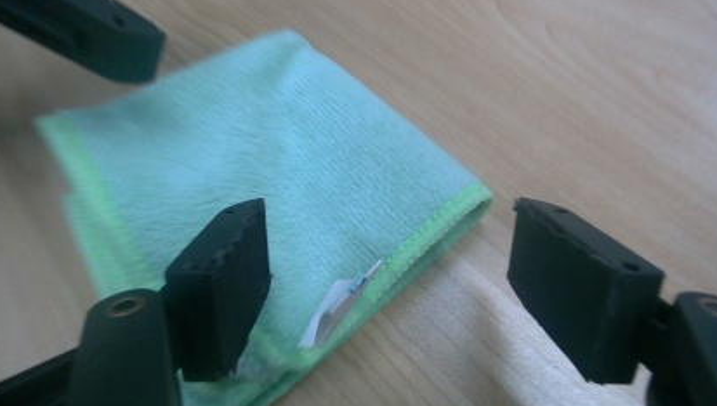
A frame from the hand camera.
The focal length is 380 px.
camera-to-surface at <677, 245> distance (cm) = 13.0
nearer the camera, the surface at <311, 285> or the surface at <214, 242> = surface at <214, 242>
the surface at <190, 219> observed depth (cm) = 13.2
